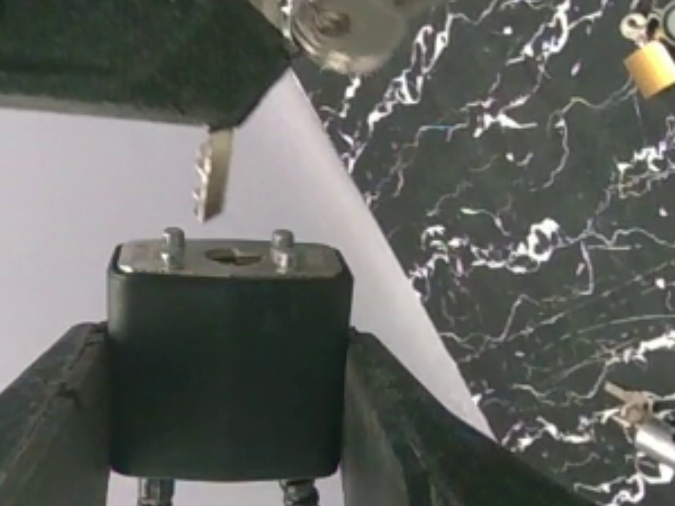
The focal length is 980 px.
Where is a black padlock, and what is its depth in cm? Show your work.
Pixel: (226, 329)
Endpoints: (225, 480), (230, 242)
Span in pixels = √((230 - 225)² + (480 - 242)²) = 238 px
True span ≈ 3.3 cm
Depth = focal length · true span / span in pixels = 980 · 3.3 / 238 = 13.6 cm
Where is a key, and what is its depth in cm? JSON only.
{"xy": [358, 14], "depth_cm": 12.0}
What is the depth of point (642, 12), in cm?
54.4
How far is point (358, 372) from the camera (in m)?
0.121
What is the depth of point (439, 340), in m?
0.840
